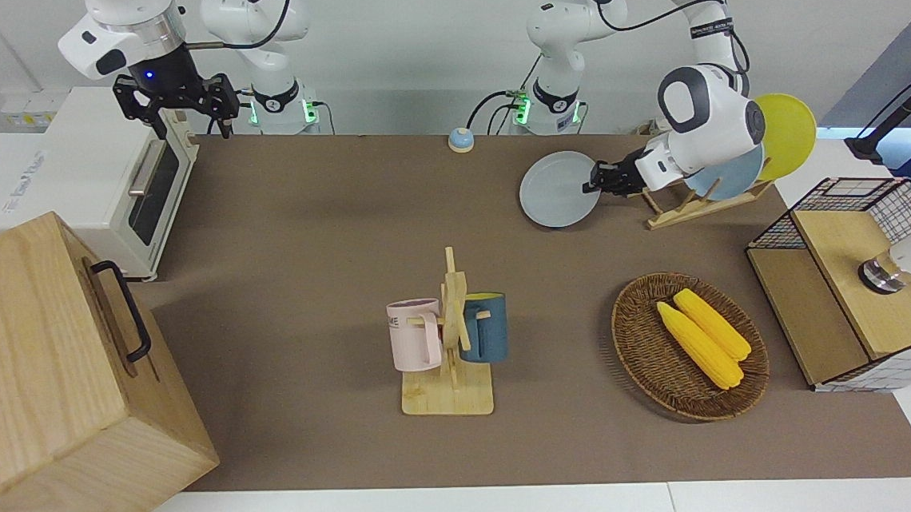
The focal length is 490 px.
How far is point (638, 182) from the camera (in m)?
0.956
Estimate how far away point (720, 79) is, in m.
0.822
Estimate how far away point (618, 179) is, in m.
0.992
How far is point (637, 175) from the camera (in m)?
0.946
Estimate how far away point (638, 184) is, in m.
0.960
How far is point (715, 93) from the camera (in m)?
0.807
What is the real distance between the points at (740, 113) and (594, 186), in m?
0.320
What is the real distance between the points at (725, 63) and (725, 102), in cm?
13.2
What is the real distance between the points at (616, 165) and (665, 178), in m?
0.119
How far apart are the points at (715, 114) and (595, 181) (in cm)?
26.4
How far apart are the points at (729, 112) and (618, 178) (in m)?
0.242
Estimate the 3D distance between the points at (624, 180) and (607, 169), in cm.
4.9
